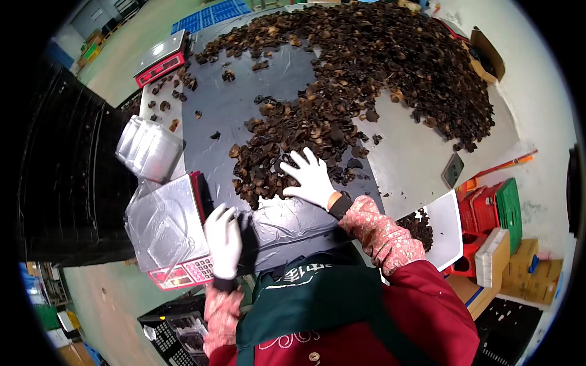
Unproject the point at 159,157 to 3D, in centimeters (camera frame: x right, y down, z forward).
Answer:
(-41.5, -10.2, 45.1)

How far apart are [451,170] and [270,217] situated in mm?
1977

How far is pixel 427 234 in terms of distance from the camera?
926 mm

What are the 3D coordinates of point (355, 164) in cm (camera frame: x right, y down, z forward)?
(17.3, -7.9, 52.9)

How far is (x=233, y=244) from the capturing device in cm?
36.2

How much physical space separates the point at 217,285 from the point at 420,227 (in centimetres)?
109.3

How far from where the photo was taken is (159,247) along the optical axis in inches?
15.79

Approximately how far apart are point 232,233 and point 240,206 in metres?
0.161

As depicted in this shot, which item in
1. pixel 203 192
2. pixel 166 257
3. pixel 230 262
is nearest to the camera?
pixel 230 262

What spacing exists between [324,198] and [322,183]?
42 millimetres

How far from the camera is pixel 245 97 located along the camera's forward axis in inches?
22.63

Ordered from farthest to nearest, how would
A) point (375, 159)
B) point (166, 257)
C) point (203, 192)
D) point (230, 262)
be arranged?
1. point (375, 159)
2. point (203, 192)
3. point (166, 257)
4. point (230, 262)

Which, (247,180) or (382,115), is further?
(382,115)

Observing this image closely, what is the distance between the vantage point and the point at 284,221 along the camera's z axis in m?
0.517

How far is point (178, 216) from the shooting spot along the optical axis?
16.41 inches

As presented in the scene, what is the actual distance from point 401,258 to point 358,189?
0.265 meters

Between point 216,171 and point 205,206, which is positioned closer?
point 205,206

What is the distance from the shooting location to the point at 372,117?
21.99 inches

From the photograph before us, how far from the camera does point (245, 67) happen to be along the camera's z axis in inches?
23.60

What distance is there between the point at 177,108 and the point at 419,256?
2.934 feet

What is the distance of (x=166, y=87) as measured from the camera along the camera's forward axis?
0.595 m

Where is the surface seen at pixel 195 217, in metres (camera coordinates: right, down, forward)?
(-0.254, 0.067, 0.418)
